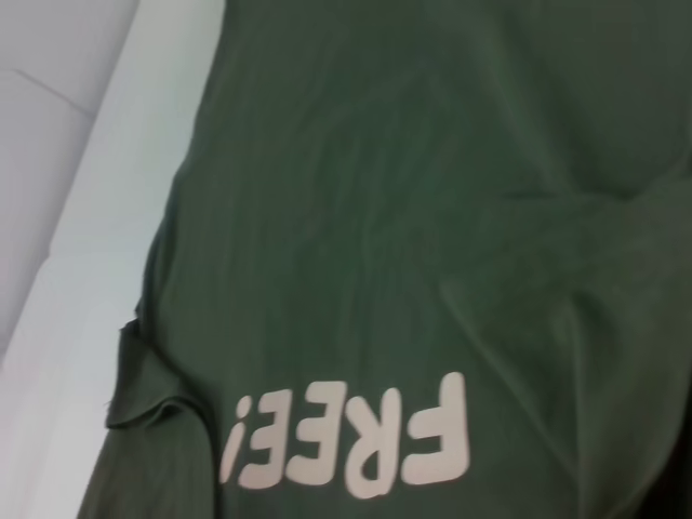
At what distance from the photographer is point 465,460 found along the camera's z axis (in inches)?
10.62

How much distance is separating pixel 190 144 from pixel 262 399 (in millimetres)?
317

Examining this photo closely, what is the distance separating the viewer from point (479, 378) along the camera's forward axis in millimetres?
281

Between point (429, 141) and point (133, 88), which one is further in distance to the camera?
point (133, 88)

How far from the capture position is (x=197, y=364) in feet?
1.479

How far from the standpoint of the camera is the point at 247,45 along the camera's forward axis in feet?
2.050

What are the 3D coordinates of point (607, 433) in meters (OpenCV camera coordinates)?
(0.090, 0.060, 0.232)

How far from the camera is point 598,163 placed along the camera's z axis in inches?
11.12

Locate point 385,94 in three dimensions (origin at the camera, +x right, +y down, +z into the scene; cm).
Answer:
(2.2, -10.8, 42.4)

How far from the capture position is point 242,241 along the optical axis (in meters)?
0.477

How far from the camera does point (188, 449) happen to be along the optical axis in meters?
0.413

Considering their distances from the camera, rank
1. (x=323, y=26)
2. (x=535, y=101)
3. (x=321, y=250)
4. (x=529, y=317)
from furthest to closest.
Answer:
(x=323, y=26)
(x=321, y=250)
(x=535, y=101)
(x=529, y=317)

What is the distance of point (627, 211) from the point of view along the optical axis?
0.262 m

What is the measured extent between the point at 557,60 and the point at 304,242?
18.4cm

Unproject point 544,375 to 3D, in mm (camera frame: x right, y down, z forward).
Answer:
(76, 45, 259)

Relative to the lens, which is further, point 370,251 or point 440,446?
point 370,251

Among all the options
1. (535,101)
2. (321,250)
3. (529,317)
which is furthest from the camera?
(321,250)

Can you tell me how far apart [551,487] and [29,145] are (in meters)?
0.821

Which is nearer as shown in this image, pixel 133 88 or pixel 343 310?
pixel 343 310

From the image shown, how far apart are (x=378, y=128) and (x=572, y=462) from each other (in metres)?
0.243

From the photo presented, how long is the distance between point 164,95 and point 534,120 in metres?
0.536

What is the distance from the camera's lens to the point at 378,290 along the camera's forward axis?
1.147 ft

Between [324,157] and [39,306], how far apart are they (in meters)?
0.475
